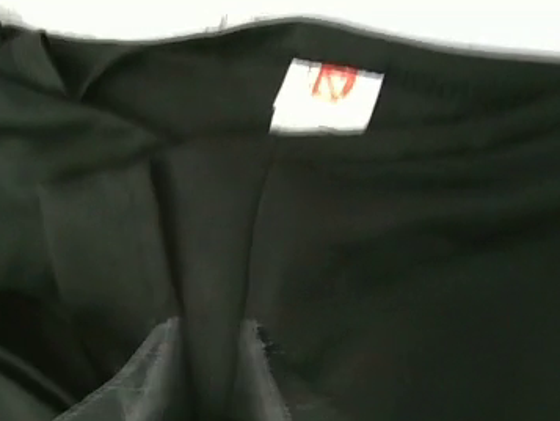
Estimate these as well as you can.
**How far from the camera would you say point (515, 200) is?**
16.4 centimetres

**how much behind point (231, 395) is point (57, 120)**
3.4 centimetres

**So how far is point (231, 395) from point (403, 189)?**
8.2 centimetres

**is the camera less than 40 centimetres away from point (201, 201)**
yes

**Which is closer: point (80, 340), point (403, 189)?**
point (403, 189)

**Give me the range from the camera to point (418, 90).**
17.9 centimetres

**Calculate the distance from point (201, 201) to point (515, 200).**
9.5 centimetres

